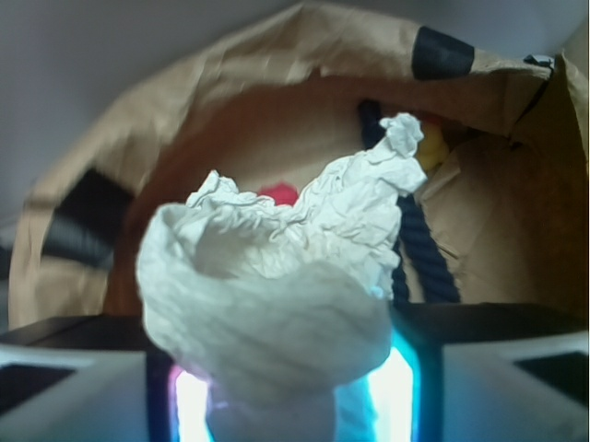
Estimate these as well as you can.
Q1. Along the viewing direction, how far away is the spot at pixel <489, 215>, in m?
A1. Approximately 0.182 m.

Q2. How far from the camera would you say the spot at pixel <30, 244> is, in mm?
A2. Approximately 101 mm.

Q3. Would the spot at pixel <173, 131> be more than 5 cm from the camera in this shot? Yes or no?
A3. Yes.

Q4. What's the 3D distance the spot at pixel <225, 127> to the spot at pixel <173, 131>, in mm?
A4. Approximately 61 mm.

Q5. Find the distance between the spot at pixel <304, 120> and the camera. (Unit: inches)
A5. Approximately 7.5 in.

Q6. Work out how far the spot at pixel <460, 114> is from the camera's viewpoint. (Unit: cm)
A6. Approximately 14.7 cm.

